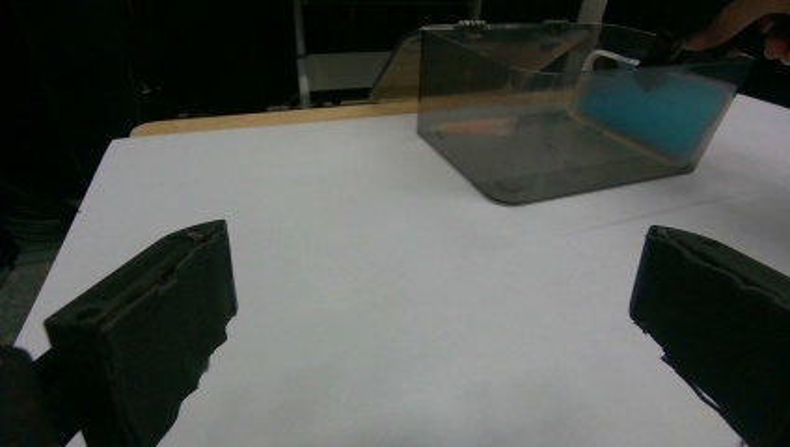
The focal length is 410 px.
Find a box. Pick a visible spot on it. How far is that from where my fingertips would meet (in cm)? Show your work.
Where the fingertips would meet: at (429, 250), depth: about 11.4 cm
Box: at (558, 121), depth: about 27.3 cm
Forward = object depth - fingertip depth = 27.3 - 11.4 = 15.9 cm
Right of the fingertips: about 10.1 cm
Down from the fingertips: about -7.7 cm
Straight-line distance = sqrt(forward^2 + right^2 + down^2) = sqrt(15.9^2 + 10.1^2 + (-7.7)^2) = 20.3 cm
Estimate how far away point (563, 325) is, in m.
0.21
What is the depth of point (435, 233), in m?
0.28
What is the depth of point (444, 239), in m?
0.27
